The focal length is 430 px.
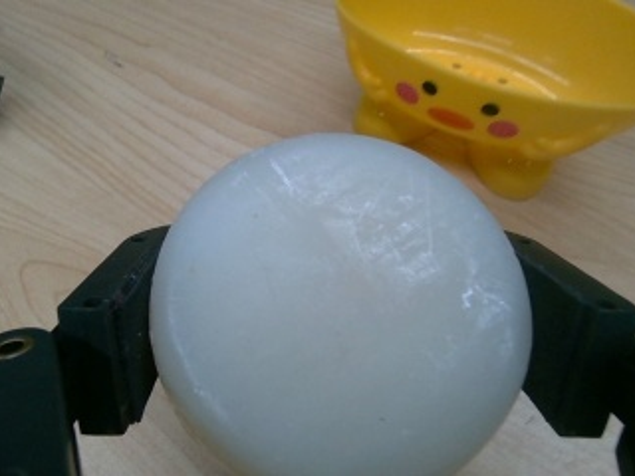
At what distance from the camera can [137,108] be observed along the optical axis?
21.0 cm

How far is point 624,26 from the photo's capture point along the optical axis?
167 millimetres

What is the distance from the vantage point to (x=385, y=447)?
0.062 m

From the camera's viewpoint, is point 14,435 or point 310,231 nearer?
point 14,435

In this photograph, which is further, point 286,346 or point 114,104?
point 114,104

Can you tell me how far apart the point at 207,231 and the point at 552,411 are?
6.8cm

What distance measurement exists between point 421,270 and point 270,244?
0.024 meters

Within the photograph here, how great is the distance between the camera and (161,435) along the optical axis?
0.442 ft

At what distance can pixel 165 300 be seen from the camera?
2.74 inches

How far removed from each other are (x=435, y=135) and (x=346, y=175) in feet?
0.469

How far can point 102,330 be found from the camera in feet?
0.212

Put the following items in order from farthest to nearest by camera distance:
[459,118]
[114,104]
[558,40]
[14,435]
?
[114,104] > [558,40] > [459,118] > [14,435]

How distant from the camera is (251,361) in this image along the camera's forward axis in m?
0.064

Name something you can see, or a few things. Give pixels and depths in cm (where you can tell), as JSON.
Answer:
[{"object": "yellow bowl", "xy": [512, 80]}, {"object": "white ball", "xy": [342, 306], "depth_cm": 6.7}, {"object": "wooden table", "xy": [68, 149], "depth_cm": 19.4}]

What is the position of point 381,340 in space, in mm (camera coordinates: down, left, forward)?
(15, -10, 66)

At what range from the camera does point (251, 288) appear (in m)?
0.067

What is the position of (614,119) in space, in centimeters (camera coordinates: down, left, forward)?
(-3.7, -9.3, 14.1)

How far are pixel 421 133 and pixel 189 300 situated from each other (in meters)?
0.159
